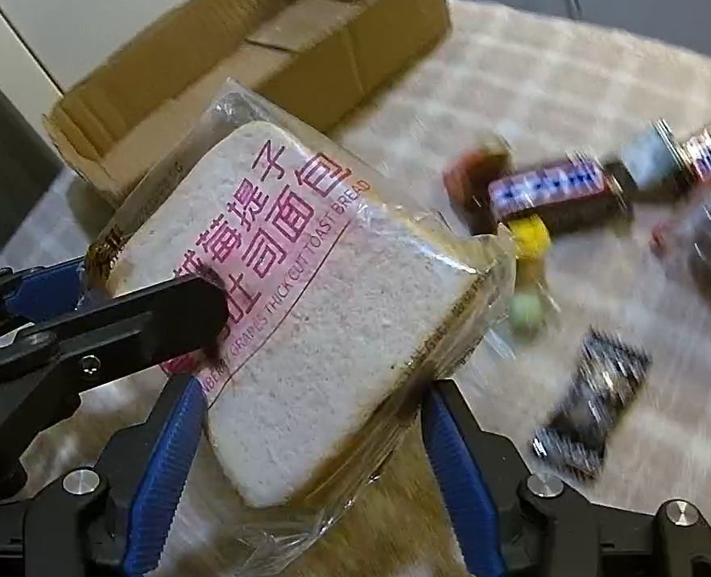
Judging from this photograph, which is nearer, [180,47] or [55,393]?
[55,393]

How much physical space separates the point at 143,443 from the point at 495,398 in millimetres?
137

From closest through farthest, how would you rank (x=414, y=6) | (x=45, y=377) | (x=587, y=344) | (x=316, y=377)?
(x=45, y=377) → (x=316, y=377) → (x=587, y=344) → (x=414, y=6)

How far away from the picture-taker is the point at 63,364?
3.61 inches

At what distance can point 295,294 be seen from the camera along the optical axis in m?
0.119

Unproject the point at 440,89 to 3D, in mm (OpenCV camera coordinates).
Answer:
(54, -120, 284)

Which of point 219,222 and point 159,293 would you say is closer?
point 159,293

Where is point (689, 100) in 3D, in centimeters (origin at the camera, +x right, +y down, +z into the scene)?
(20.3, -10.7, 23.1)

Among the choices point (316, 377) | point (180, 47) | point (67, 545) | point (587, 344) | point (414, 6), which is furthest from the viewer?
point (180, 47)

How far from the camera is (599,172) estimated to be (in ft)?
0.661

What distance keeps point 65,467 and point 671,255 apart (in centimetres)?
31.0

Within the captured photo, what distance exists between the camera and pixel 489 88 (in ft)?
0.900

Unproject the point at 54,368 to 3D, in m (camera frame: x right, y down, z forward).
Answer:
(-0.063, 0.018, 0.089)

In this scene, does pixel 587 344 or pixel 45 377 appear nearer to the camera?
pixel 45 377

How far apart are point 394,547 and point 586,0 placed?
758 mm

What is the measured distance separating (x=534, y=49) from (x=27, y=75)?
1.236 ft

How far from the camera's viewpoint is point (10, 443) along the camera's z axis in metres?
0.071

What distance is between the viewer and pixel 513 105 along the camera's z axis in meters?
0.262

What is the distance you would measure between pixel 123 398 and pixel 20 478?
16.0 centimetres

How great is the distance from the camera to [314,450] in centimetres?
10.7

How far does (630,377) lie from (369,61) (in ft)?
0.723

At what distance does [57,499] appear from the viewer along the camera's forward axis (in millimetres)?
65

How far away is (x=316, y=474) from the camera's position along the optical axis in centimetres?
10.6
